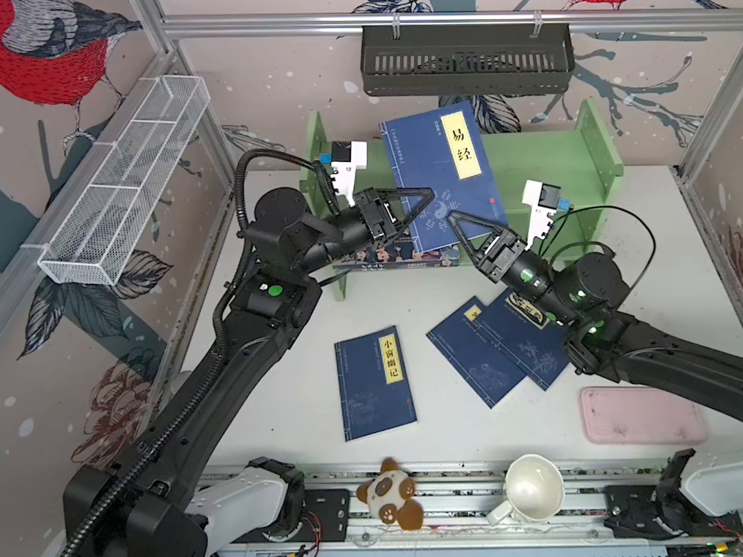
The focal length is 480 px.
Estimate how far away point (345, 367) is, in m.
0.895
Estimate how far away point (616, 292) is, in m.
0.541
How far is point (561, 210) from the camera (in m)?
0.621
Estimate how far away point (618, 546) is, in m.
0.732
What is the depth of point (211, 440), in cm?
44.8
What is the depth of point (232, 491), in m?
0.554
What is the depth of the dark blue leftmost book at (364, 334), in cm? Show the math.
Opposite edges: (334, 344), (395, 324)
True size: about 12.2 cm
Size in pixels = sqrt((395 - 334)^2 + (344 - 324)^2) = 64 px
Distance from the camera = focal length * true size / size in pixels = 480 * 12.2 / 64 = 91.5 cm
